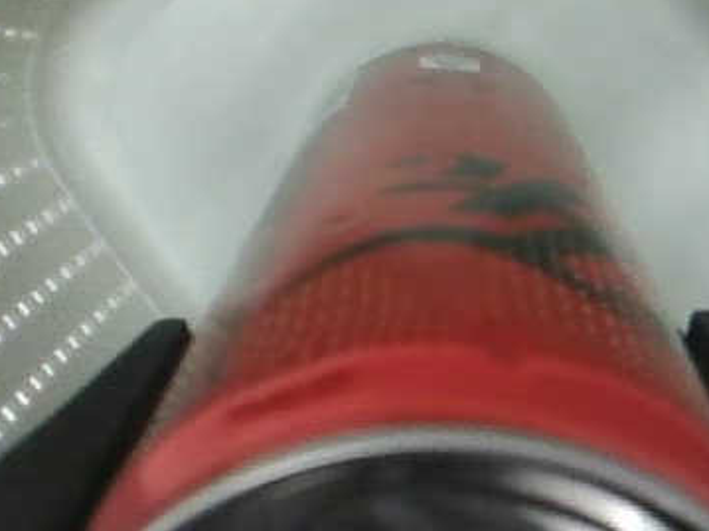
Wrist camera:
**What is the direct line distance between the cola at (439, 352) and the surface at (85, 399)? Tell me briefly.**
Around 4.2 centimetres, point to point.

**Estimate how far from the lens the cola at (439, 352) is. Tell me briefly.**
7.7 centimetres, roughly.

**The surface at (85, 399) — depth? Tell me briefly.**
Maybe 10.2 centimetres.

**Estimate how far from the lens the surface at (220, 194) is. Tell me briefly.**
Estimated at 20.8 centimetres.

